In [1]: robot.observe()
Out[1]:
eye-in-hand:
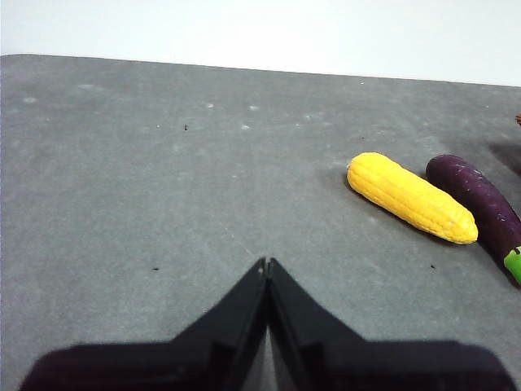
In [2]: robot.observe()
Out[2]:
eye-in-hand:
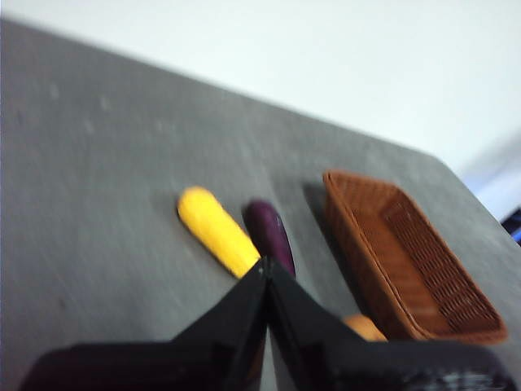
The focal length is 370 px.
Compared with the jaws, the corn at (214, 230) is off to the left.
